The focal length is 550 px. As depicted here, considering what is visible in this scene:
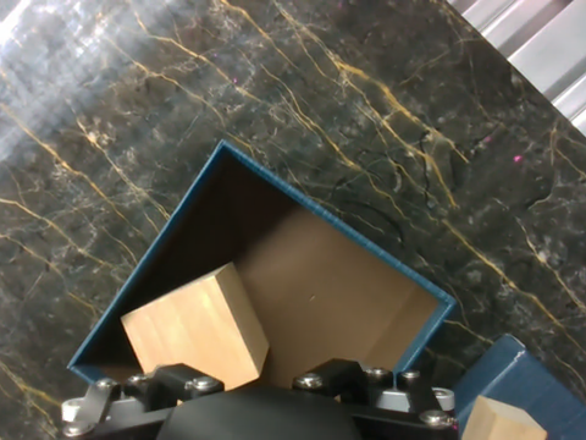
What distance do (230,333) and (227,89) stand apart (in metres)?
0.153

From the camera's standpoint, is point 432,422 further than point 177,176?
No

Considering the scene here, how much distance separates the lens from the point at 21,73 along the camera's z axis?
1.140ft

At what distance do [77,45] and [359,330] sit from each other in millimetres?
255

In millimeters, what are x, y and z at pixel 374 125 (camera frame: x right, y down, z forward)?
(51, -59, 348)

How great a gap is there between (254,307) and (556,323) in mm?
188

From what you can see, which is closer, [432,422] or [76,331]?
[432,422]

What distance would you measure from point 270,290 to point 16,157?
0.185 metres

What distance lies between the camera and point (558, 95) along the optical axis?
34.8cm

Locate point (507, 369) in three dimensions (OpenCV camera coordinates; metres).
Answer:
(0.121, 0.085, 0.321)

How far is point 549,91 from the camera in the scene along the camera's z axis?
0.348 meters

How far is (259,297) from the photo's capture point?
351mm

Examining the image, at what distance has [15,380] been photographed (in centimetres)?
35.6

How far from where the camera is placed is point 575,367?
0.354 m

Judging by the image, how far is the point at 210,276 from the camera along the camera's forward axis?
29.2cm

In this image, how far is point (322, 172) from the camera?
0.350 m

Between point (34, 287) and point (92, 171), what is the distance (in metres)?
0.085

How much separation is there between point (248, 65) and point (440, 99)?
4.79 inches

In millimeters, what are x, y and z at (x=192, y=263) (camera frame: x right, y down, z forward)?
(-64, 28, 349)

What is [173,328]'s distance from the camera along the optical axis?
0.294 metres
